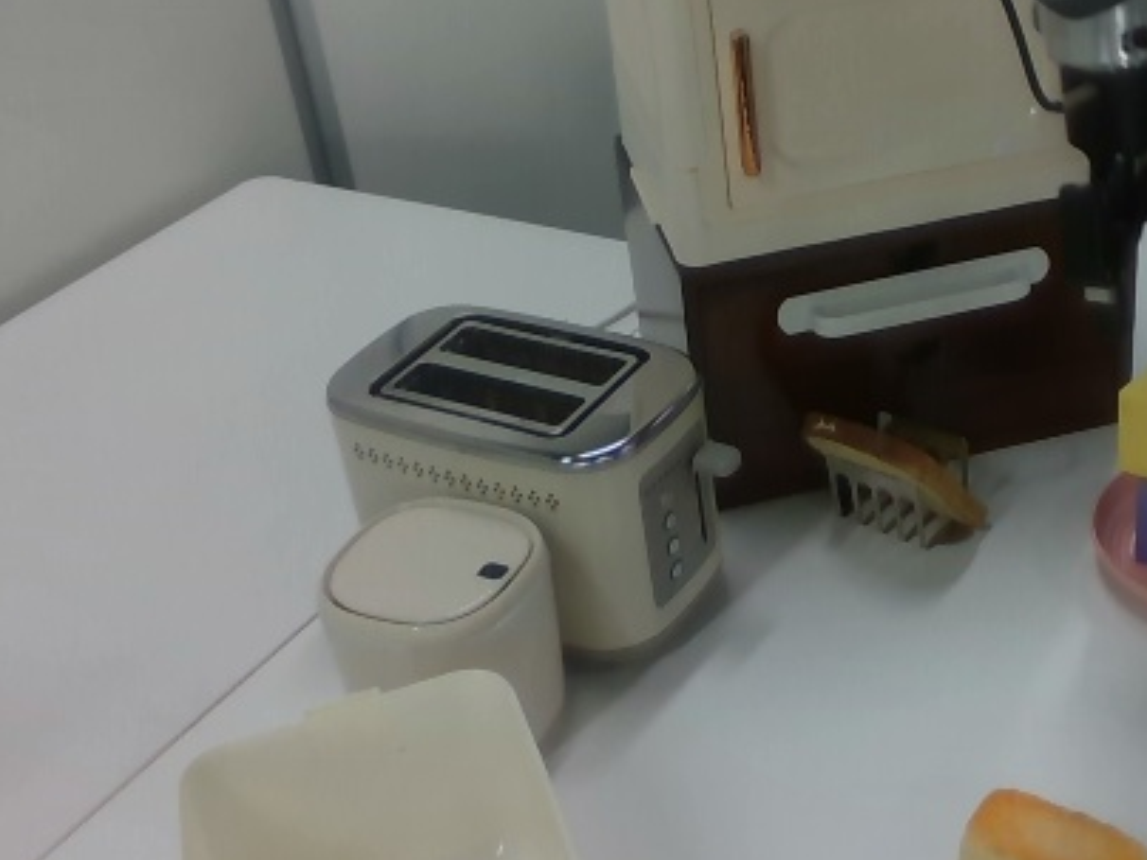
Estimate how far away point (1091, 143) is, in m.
1.026
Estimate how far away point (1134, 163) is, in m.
1.033
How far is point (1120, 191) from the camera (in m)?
1.024
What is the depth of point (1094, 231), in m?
1.010
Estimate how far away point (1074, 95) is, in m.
1.023
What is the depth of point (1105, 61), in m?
1.004
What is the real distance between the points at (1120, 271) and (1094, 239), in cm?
3.1
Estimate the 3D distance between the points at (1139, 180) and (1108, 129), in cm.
4.4
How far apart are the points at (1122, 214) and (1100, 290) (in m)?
0.048
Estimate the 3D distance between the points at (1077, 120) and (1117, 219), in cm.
6.6
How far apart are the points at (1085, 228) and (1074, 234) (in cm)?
0.9
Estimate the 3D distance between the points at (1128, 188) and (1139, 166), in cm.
1.9
